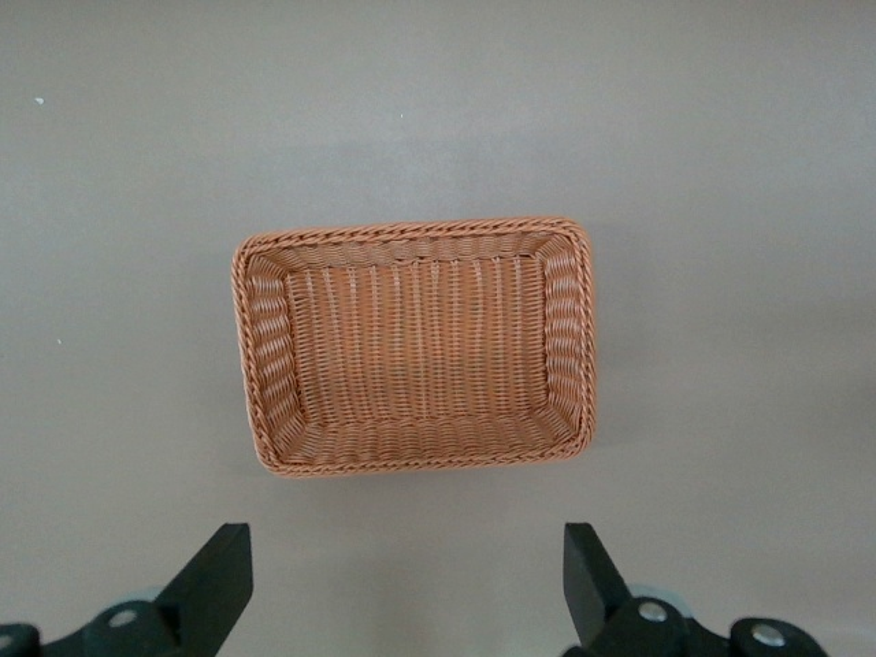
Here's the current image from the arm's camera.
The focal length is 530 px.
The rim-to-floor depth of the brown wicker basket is 0.063 m.
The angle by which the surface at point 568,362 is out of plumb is 17°.
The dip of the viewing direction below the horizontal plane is 82°.
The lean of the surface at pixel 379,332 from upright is 89°.
